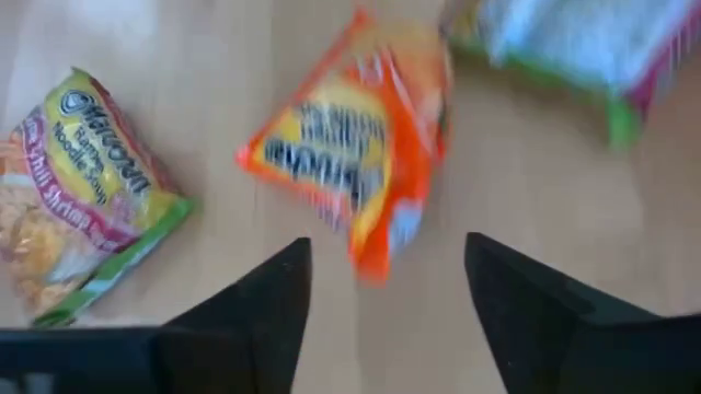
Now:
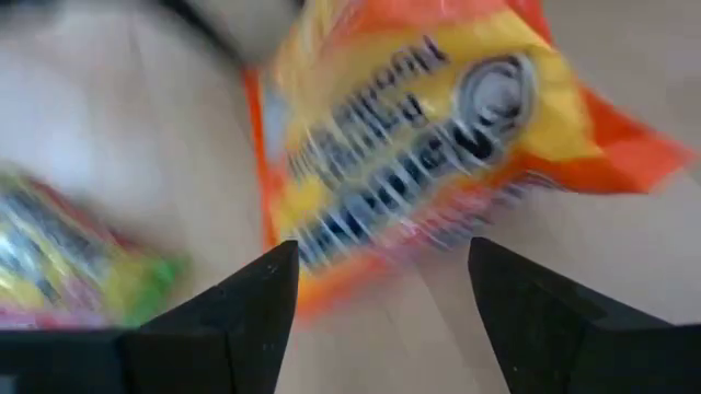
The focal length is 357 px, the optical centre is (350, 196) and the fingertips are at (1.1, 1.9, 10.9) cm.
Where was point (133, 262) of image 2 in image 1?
[162, 193]
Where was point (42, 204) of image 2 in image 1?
[103, 111]
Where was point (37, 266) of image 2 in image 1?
[94, 167]
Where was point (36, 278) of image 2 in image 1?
[92, 176]
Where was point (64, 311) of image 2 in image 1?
[110, 215]
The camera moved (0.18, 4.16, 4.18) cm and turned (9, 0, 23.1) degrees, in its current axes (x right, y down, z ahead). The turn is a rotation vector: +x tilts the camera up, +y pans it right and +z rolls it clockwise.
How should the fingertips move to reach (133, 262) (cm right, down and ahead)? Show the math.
In image 1: (162, 193)
Lens distortion: small
Without the rotation = (162, 193) rotated by (-9, 0, -23.1) degrees = (182, 325)
Shift in y = 325 - 262 = 63 px
Pixels from centre = 325 - 196 = 129 px
Depth = (focal length · move down - pixels from centre · move ahead) / shift = (357 · 4.16 - 129 · 4.18) / 63 = (1485.12 - 539.22) / 63 = 945.9 / 63 = 15.0 cm
Right of the camera = (x - centre x) · depth / focal length = (133 - 350) · 15.0 / 357 = -9.1 cm
Down from the camera = (y - centre y) · depth / focal length = (262 - 196) · 15.0 / 357 = 2.8 cm
From the fingertips = (right, down, depth) - fingertips = (-9.1, 2.8, 15.0) - (1.1, 1.9, 10.9) = (-10.2, 0.9, 4.1) cm
Would the fingertips close on that exact spot? no
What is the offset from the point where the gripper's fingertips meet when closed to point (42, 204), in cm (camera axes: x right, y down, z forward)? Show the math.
In image 1: (103, 111)
Lens distortion: small
Without the rotation = (103, 111) rotated by (-9, 0, -23.1) degrees = (101, 269)
Shift in y = 269 - 204 = 65 px
Pixels from centre = 269 - 196 = 73 px
Depth = (focal length · move down - pixels from centre · move ahead) / shift = (357 · 4.16 - 73 · 4.18) / 65 = (1485.12 - 305.14) / 65 = 1179.98 / 65 = 18.2 cm
Right of the camera ≈ -15.9 cm
Down from the camera ≈ 0.4 cm
From the fingertips = (right, down, depth) - fingertips = (-15.9, 0.4, 18.2) - (1.1, 1.9, 10.9) = (-17.0, -1.5, 7.3) cm
Would the fingertips close on that exact spot? no
